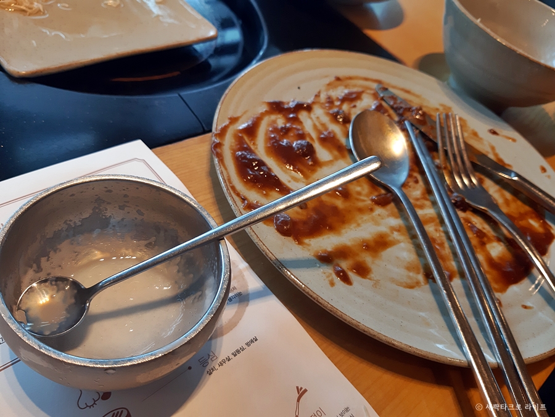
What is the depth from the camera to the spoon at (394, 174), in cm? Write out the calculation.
Edges: (358, 112), (510, 416)
Actual size parallel to the image plane ~ 18.6 cm
Size in the image = sqrt((510 - 358)**2 + (416 - 112)**2) = 340 px
Focal length ~ 430 px
Distance from the camera = focal length * actual size / size in the image = 430 * 18.6 / 340 = 23.5 cm
